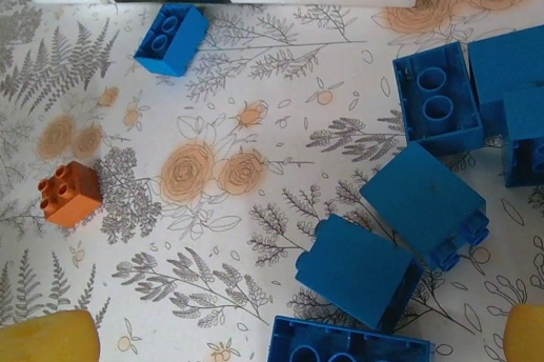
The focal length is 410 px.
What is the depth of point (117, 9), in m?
0.37
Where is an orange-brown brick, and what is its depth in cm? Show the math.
Position in the image: (69, 194)
Edge pixels: (44, 212), (96, 175)
Size in pixels = sqrt((96 - 44)**2 + (212 - 175)**2) = 64 px
True size ~ 4.0 cm
Distance = focal length * true size / size in pixels = 410 * 4.0 / 64 = 25.6 cm
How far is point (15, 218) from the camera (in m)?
0.31
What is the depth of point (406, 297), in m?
0.17
